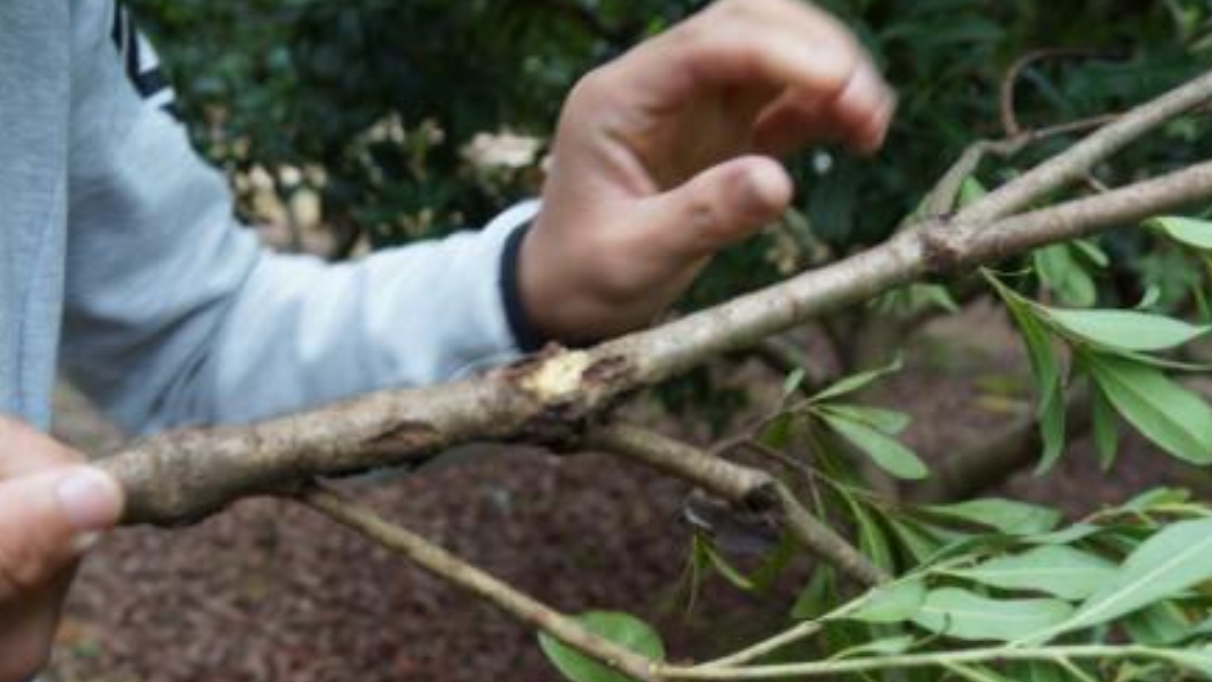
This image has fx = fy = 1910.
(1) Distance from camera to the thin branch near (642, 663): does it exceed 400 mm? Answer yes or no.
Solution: yes
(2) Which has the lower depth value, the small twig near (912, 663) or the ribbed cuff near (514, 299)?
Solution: the small twig
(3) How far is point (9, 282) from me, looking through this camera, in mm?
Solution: around 999 mm
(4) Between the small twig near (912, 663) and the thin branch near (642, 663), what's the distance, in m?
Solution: around 0.103 m
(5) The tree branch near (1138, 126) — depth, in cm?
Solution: around 84.6 cm
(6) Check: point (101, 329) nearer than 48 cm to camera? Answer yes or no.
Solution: no
